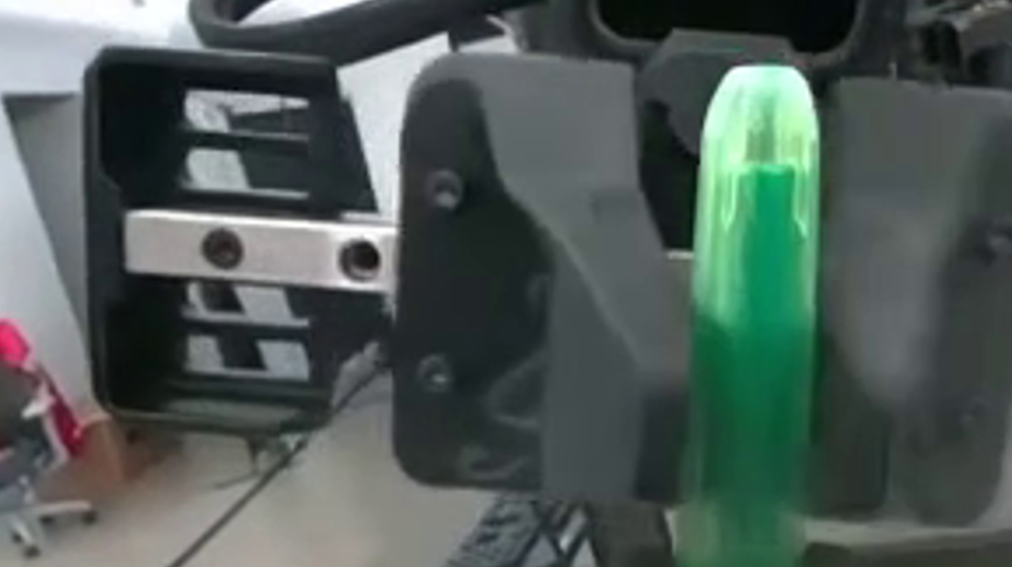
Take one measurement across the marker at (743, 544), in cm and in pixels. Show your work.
Physical size ~ 1.0 cm
Edges: (681, 542), (803, 546)
Size in the image = sqrt((803 - 681)**2 + (546 - 542)**2) = 122 px
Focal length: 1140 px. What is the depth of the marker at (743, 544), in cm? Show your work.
Distance from the camera = focal length * physical size / size in the image = 1140 * 1.0 / 122 = 9.3 cm
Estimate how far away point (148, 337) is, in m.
0.169
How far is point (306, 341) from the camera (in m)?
0.173
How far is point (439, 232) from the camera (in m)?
0.146
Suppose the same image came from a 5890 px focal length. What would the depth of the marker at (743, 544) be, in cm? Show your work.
Distance from the camera = focal length * physical size / size in the image = 5890 * 1.0 / 122 = 48.3 cm
